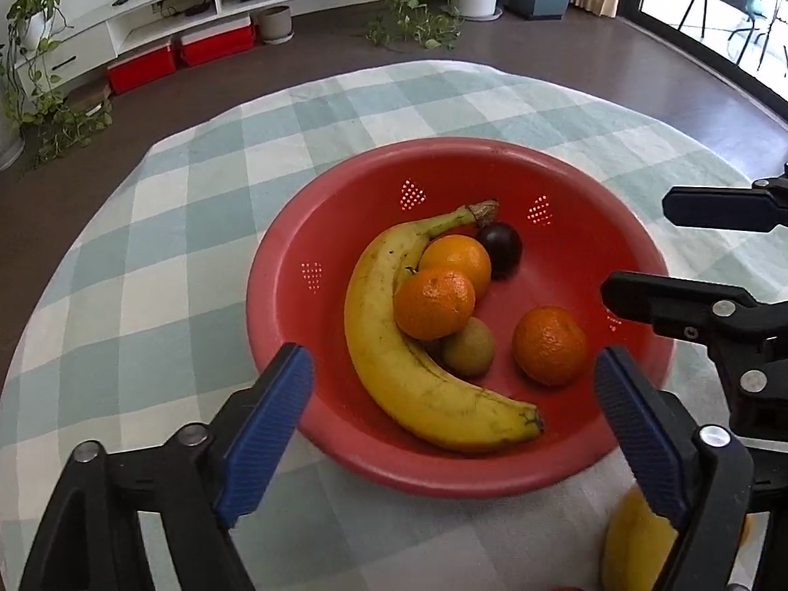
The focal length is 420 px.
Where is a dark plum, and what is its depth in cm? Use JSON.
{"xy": [498, 249], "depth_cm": 23.7}
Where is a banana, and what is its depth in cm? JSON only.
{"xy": [390, 346], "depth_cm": 18.0}
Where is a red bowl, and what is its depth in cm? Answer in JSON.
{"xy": [277, 293], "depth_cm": 17.0}
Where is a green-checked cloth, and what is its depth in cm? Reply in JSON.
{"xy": [162, 246], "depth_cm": 24.5}
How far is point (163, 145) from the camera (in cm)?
34.0
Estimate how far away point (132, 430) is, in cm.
15.5
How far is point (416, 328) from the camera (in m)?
0.176
